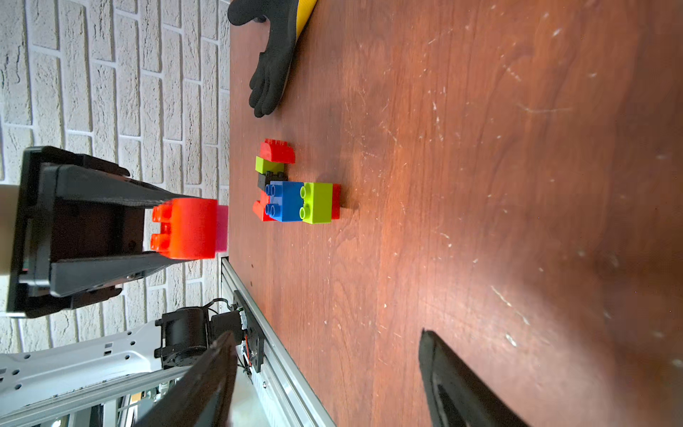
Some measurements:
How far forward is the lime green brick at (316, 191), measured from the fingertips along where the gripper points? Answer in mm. ~115 millimeters
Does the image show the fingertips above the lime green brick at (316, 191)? No
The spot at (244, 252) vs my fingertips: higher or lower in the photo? Higher
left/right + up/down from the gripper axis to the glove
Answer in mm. Left: 50 millimeters, up: 152 millimeters
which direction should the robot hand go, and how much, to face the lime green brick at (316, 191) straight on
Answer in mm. Left: 12 millimeters, up: 14 millimeters
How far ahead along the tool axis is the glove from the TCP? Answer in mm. ~275 millimeters
